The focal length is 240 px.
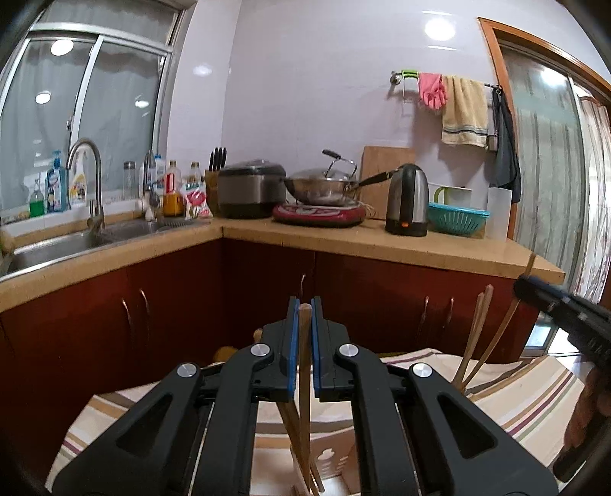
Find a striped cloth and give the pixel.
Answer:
[527, 401]

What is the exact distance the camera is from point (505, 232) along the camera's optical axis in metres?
0.694

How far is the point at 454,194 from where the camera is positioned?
2.555ft

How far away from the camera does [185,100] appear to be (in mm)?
1073

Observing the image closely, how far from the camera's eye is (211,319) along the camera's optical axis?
780mm

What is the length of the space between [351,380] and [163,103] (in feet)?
5.108

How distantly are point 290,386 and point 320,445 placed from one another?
13.9cm

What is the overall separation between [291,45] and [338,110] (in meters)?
0.604

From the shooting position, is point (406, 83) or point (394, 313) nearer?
point (394, 313)

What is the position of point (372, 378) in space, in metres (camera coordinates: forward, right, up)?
(0.064, 0.021, -0.042)

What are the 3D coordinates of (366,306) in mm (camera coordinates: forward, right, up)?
(632, 169, -167)

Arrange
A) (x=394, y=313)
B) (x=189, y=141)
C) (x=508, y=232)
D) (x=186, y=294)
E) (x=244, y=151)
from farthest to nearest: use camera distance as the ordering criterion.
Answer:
(x=244, y=151)
(x=189, y=141)
(x=508, y=232)
(x=186, y=294)
(x=394, y=313)

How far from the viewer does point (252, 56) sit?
119.8 cm

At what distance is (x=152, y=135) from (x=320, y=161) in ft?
3.352

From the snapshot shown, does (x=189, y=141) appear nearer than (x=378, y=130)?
No

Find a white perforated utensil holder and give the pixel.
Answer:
[332,454]

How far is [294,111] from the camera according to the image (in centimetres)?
117.9

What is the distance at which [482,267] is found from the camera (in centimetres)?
46.8

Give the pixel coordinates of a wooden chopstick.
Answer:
[304,366]

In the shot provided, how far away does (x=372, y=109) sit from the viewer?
1.009 meters
